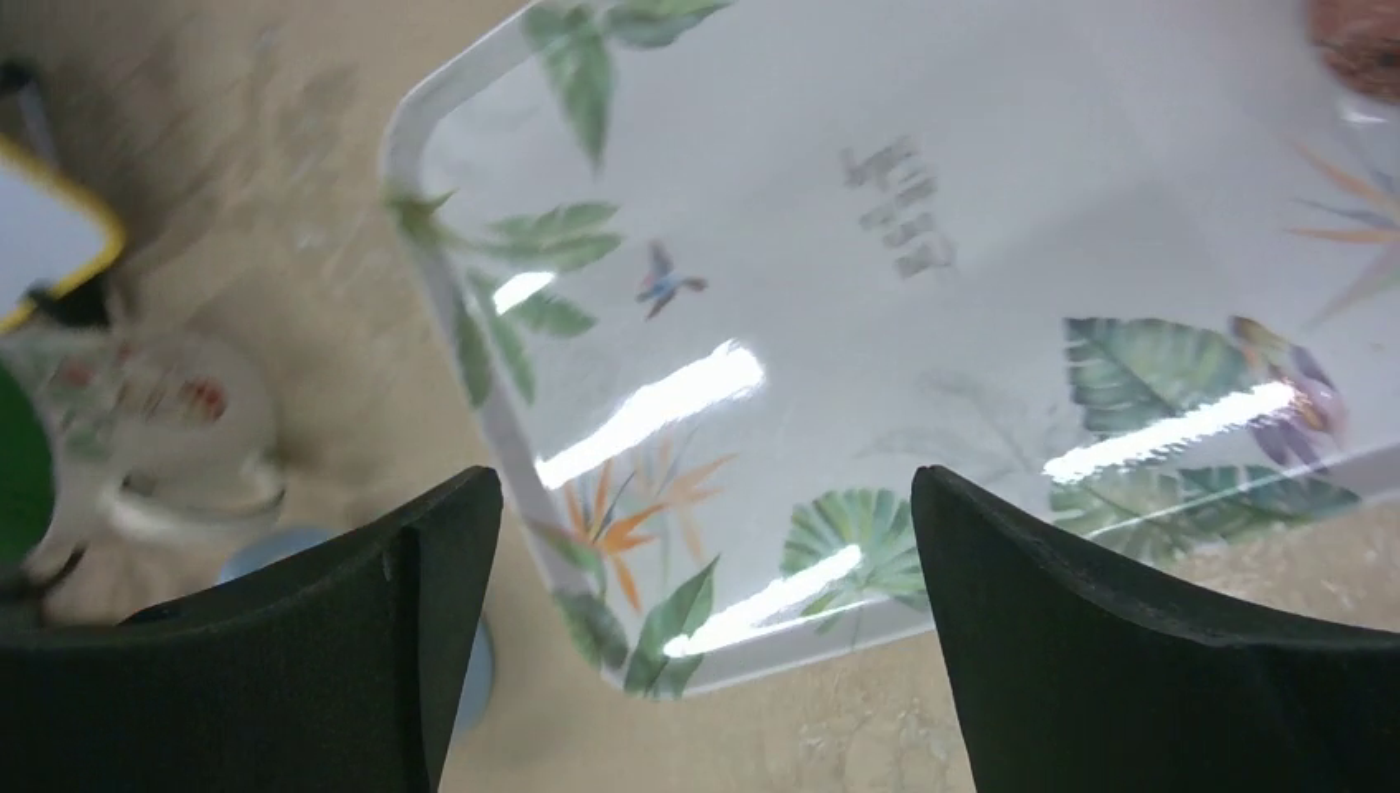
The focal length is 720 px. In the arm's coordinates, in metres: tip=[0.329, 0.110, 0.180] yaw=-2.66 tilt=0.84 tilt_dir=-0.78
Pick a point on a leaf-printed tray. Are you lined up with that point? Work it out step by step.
Leaf-printed tray: at (984, 238)
Going straight down, the gripper lands at: (835, 405)
Gap right in the picture ≈ 0.057 m
Gap up in the picture ≈ 0.066 m
Picture right, in the arm's axes = (cos(yaw), sin(yaw)) = (cos(-2.66), sin(-2.66)) = (-0.886, -0.463)
Picture up, in the arm's axes = (-sin(yaw), cos(yaw)) = (0.463, -0.886)
Move = gap right * picture right + gap up * picture up = 0.057 * (-0.886, -0.463) + 0.066 * (0.463, -0.886) = (-0.020, -0.085) m
Goal = tip + move = (0.329, 0.110) + (-0.020, -0.085) = (0.309, 0.025) m
Distance to move = sqrt((-0.020)^2 + (-0.085)^2) = 0.087 m
Lined up (within 0.02 m)? 0.087 >= 0.02, so no
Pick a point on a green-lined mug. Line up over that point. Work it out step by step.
Green-lined mug: at (137, 420)
Going straight down, the gripper lands at: (835, 405)
Gap right in the picture ≈ -0.307 m
Gap up in the picture ≈ -0.009 m
Picture right, in the arm's axes = (cos(yaw), sin(yaw)) = (cos(-2.66), sin(-2.66)) = (-0.886, -0.463)
Picture up, in the arm's axes = (-sin(yaw), cos(yaw)) = (0.463, -0.886)
Move = gap right * picture right + gap up * picture up = -0.307 * (-0.886, -0.463) + (-0.009) * (0.463, -0.886) = (0.268, 0.150) m
Goal = tip + move = (0.329, 0.110) + (0.268, 0.150) = (0.597, 0.260) m
Distance to move = sqrt(0.268^2 + 0.150^2) = 0.307 m
Lined up already (within 0.02 m)? 0.307 >= 0.02, so no
